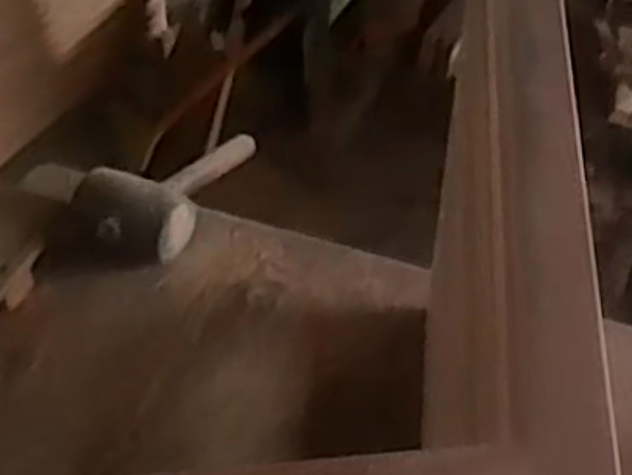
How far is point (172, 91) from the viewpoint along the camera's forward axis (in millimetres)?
2453

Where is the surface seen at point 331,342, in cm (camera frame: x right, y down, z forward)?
(1.9, 12.4, 107.3)

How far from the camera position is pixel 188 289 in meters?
1.121

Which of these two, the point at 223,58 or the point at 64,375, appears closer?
the point at 64,375

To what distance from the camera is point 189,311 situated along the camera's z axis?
110.0 centimetres

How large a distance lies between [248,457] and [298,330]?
186 mm

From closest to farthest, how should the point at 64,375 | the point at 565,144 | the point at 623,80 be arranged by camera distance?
the point at 565,144 < the point at 64,375 < the point at 623,80

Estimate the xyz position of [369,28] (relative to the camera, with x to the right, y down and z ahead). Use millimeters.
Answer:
(116, -449, 1992)

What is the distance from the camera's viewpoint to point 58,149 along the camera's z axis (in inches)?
86.42

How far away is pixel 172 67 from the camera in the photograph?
2437 millimetres

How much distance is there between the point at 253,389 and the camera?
1.026 metres

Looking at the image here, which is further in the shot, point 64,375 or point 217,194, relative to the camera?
point 217,194

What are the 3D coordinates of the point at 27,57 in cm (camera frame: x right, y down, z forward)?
(-63.1, -39.4, 207.7)

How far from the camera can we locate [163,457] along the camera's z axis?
966 millimetres

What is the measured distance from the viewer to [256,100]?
211.4 centimetres

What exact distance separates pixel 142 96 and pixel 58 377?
143.5cm

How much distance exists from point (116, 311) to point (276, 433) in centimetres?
25.7

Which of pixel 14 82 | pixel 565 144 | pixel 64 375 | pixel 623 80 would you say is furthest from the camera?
pixel 14 82

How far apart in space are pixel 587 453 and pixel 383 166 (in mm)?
1832

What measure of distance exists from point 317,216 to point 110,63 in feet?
2.100

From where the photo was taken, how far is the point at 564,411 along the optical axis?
28.6cm

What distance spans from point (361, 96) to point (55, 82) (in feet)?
2.317

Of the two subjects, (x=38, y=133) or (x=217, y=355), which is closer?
(x=217, y=355)
